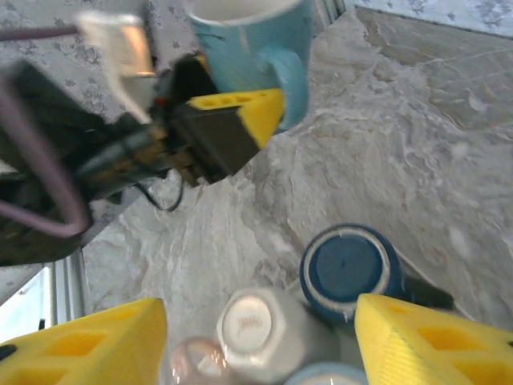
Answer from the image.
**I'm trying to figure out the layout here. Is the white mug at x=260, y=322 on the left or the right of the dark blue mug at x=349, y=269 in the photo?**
Left.

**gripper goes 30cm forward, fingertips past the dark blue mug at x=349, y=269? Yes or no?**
Yes.

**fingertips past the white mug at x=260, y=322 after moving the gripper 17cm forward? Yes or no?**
Yes.

